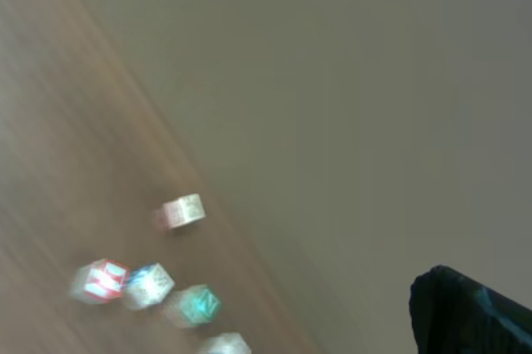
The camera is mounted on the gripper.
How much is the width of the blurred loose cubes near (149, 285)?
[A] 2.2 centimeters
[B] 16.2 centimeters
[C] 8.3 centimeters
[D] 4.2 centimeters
[D]
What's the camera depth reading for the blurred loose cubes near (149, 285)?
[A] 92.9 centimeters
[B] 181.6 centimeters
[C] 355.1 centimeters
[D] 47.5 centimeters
[D]
